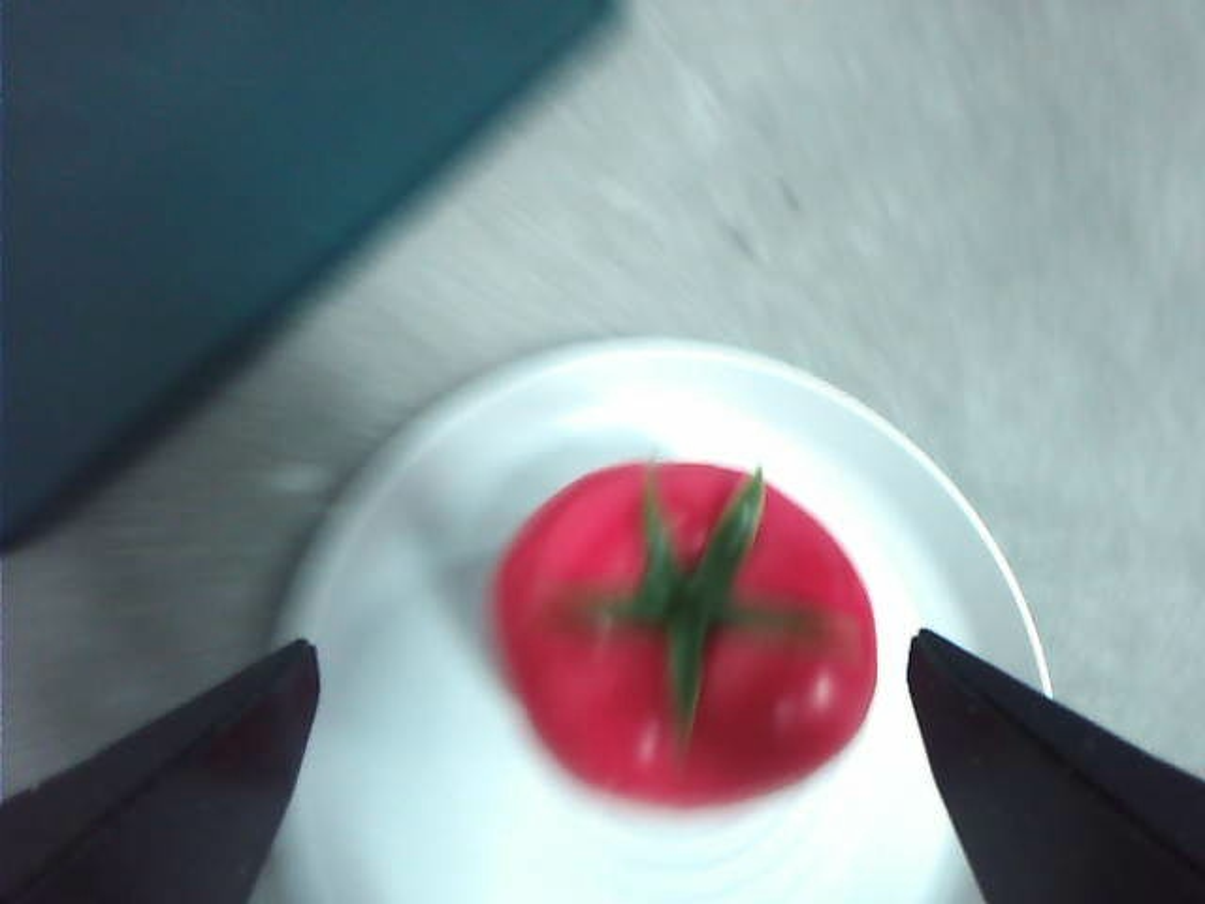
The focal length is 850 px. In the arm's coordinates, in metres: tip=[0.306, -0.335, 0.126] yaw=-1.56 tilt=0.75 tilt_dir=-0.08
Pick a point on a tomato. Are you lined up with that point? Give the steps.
Tomato: at (690, 633)
Where the gripper would land, going straight down: (604, 694)
Offset right in the picture ≈ 0.016 m
Offset up in the picture ≈ 0.011 m
Picture right, in the arm's axes = (cos(yaw), sin(yaw)) = (cos(-1.56), sin(-1.56)) = (0.011, -1.000)
Picture up, in the arm's axes = (-sin(yaw), cos(yaw)) = (1.000, 0.011)
Move = offset right × picture right + offset up × picture up = 0.016 × (0.011, -1.000) + 0.011 × (1.000, 0.011) = (0.011, -0.016) m
New position = tip + move = (0.306, -0.335) + (0.011, -0.016) = (0.317, -0.351) m
Distance to move = √(0.011² + (-0.016)²) = 0.019 m
Lined up (within 0.02 m)? 0.019 < 0.02, so yes
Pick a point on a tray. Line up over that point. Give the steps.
Tray: at (209, 209)
Where the gripper would land, going straight down: (604, 694)
Offset right in the picture ≈ -0.108 m
Offset up in the picture ≈ 0.136 m
Picture right, in the arm's axes = (cos(yaw), sin(yaw)) = (cos(-1.56), sin(-1.56)) = (0.011, -1.000)
Picture up, in the arm's axes = (-sin(yaw), cos(yaw)) = (1.000, 0.011)
Move = offset right × picture right + offset up × picture up = -0.108 × (0.011, -1.000) + 0.136 × (1.000, 0.011) = (0.135, 0.109) m
New position = tip + move = (0.306, -0.335) + (0.135, 0.109) = (0.441, -0.226) m
Distance to move = √(0.135² + 0.109²) = 0.174 m
Already lined up (within 0.02 m)? 0.174 ≥ 0.02, so no
